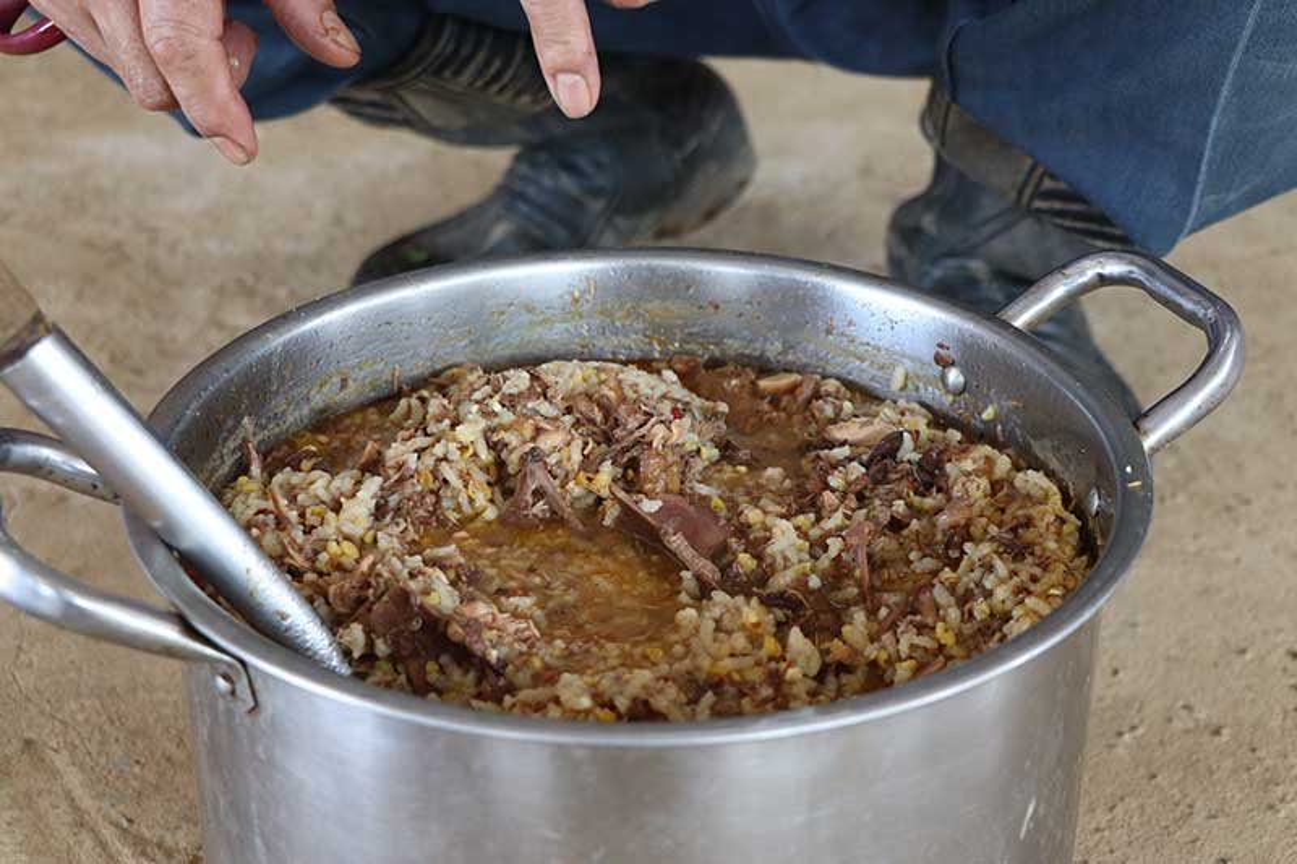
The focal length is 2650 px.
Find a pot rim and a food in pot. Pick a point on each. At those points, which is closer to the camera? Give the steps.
Pot rim: pixel (652, 735), depth ≈ 79.2 cm
Food in pot: pixel (659, 538), depth ≈ 95.7 cm
Compare the depths: 79.2 < 95.7
Closer: pot rim
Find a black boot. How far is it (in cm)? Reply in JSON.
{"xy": [558, 159], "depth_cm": 142.8}
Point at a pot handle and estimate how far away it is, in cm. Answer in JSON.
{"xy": [1166, 297], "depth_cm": 98.8}
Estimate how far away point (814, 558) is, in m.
0.946
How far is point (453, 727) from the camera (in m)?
0.799
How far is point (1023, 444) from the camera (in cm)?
100.6
